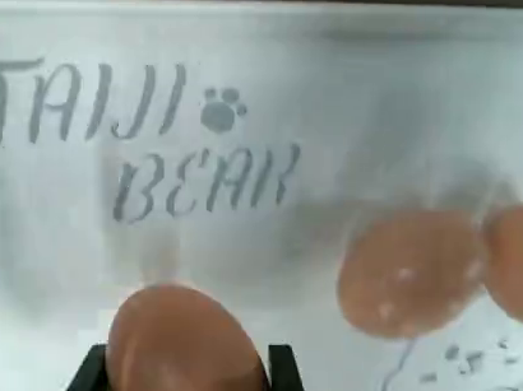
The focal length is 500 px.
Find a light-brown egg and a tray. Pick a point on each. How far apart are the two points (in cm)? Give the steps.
Light-brown egg: at (412, 273), depth: about 16.9 cm
Tray: at (88, 149), depth: about 15.7 cm
Offset across the image: about 11.5 cm
Depth offset = 16.9 - 15.7 = 1.2 cm
Straight-line distance = sqrt(offset across the image^2 + depth offset^2) = sqrt(11.5^2 + 1.2^2) = 11.6 cm
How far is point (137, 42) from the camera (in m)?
0.148
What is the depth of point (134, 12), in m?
0.143
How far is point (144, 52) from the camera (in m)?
0.150
